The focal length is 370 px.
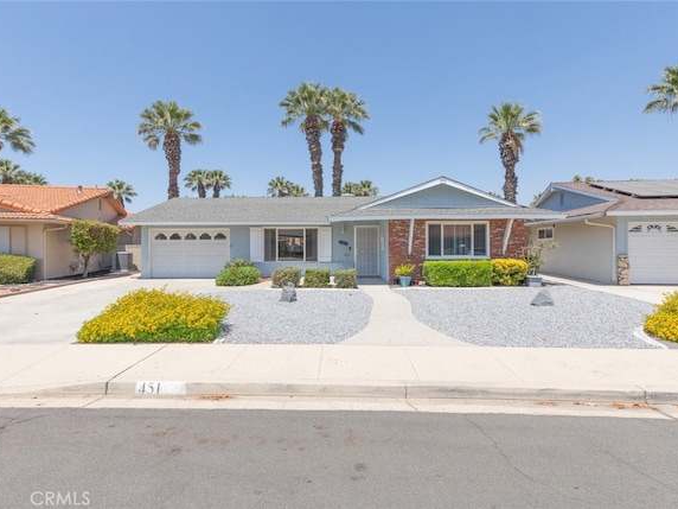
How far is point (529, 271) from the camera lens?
1481 centimetres

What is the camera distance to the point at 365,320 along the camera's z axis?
8610 millimetres

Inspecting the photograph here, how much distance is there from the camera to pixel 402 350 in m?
6.33

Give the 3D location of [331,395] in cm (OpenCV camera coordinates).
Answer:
(-10, 180, 472)

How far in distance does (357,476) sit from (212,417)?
1865mm

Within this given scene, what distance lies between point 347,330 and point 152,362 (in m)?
3.74

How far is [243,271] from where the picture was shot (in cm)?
1504

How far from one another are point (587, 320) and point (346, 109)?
944 inches

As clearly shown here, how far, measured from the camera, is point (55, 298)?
1202 cm

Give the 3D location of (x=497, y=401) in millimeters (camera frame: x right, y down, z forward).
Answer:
(1965, 1829, 4668)

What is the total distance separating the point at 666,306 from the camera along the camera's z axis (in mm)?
7818

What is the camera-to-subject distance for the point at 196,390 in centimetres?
472

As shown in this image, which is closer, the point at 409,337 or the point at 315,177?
the point at 409,337

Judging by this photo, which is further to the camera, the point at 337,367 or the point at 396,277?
the point at 396,277

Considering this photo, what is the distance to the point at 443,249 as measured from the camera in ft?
50.0

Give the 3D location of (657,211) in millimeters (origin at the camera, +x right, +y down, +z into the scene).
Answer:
(11890, -1602, 14260)

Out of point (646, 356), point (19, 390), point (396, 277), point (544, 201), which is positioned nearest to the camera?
point (19, 390)

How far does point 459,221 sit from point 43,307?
14.6 metres

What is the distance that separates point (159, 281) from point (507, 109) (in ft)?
82.4

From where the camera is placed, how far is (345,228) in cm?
1787

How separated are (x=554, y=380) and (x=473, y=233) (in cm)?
1086

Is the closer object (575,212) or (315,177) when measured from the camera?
(575,212)

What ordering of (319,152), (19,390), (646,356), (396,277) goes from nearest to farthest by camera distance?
(19,390)
(646,356)
(396,277)
(319,152)
